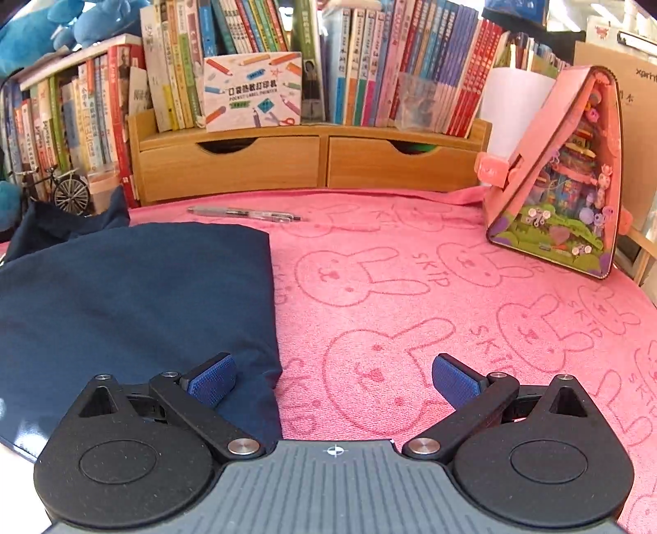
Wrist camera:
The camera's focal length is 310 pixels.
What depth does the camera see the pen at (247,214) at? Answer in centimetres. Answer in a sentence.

The pen at (247,214) appears at a camera distance of 32.0 cm.

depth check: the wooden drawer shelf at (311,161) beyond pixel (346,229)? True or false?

True

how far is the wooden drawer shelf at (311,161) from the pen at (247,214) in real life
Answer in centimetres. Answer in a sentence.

The Euclidean distance from the pen at (247,214) to the wooden drawer shelf at (311,161) measures 11.1 cm.

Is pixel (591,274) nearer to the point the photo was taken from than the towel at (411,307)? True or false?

False

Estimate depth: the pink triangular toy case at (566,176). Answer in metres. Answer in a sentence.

The depth of the pink triangular toy case at (566,176) is 0.253 m.

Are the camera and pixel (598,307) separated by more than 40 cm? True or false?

False

